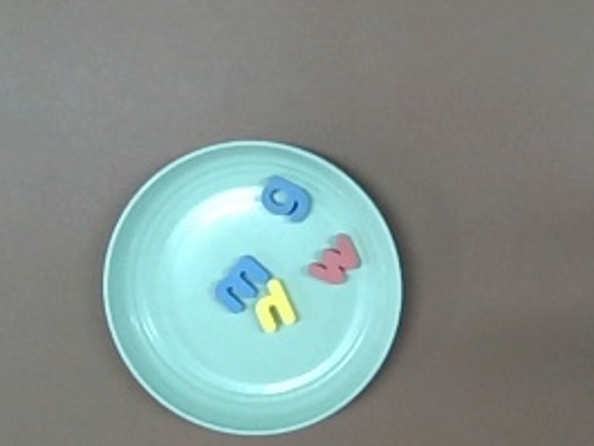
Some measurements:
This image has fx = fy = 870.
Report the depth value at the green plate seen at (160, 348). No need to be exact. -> about 61 cm
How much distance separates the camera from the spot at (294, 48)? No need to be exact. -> about 60 cm
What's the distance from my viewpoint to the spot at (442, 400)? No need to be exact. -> about 61 cm
